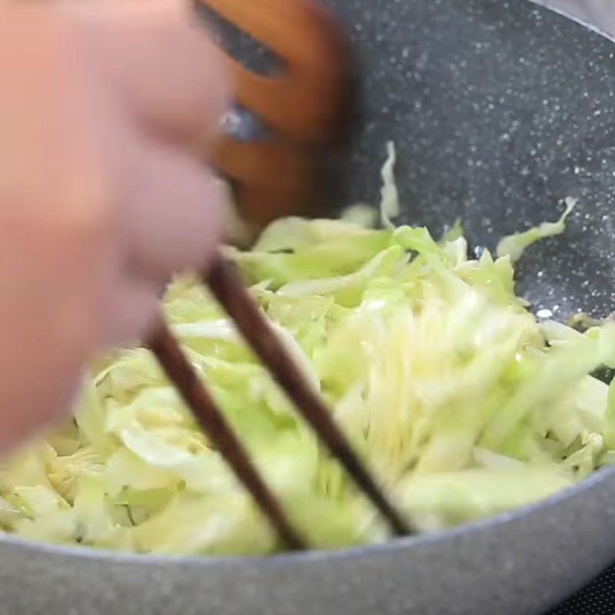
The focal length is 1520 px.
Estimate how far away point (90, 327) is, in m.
0.455
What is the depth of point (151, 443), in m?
0.772
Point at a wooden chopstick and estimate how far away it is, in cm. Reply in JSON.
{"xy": [295, 382], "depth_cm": 60.6}
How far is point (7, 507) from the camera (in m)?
0.781
